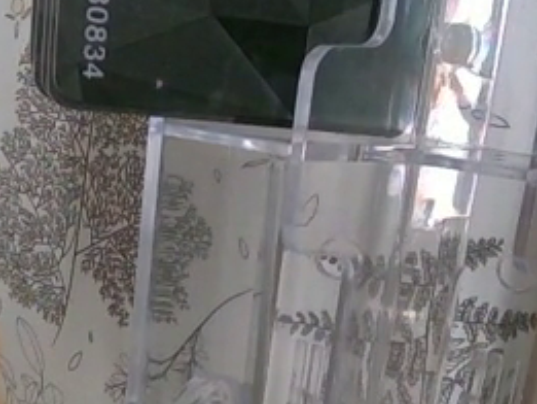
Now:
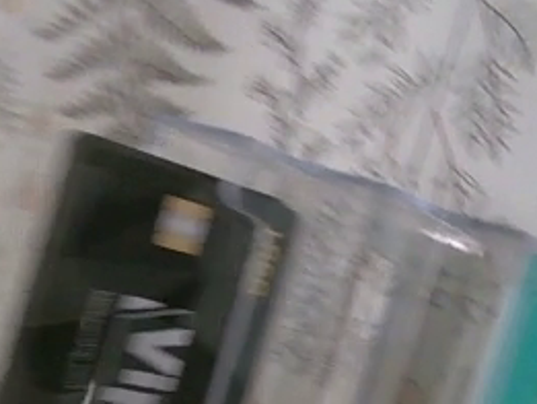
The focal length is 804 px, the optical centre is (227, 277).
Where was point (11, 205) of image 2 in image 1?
out of view
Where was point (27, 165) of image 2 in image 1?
out of view
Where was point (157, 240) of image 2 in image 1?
out of view
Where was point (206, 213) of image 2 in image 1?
out of view
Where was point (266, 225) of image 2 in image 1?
out of view
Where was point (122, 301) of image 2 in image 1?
out of view
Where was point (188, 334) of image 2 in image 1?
out of view
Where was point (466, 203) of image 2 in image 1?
out of view
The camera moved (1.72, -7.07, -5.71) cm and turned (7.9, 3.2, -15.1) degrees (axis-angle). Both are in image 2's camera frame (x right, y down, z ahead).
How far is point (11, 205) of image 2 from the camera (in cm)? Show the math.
Match in image 1: out of view, so can't triangulate
Depth ≈ 32.6 cm
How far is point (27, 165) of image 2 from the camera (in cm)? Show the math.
Match in image 1: out of view, so can't triangulate
Depth ≈ 32.5 cm
